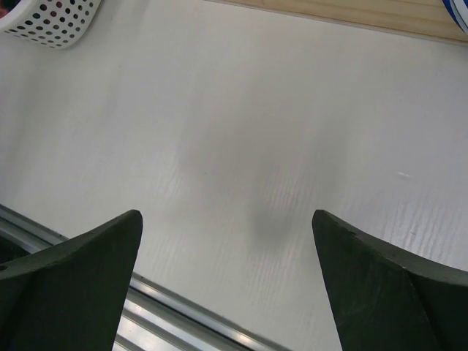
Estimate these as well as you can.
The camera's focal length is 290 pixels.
Is the white basket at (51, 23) left or right of the robot hand? -> For the white basket, it's left.
How far in front of the tool tip does the white basket sit along the gripper's axis, ignoring sideways offset? -> 25.4 cm.
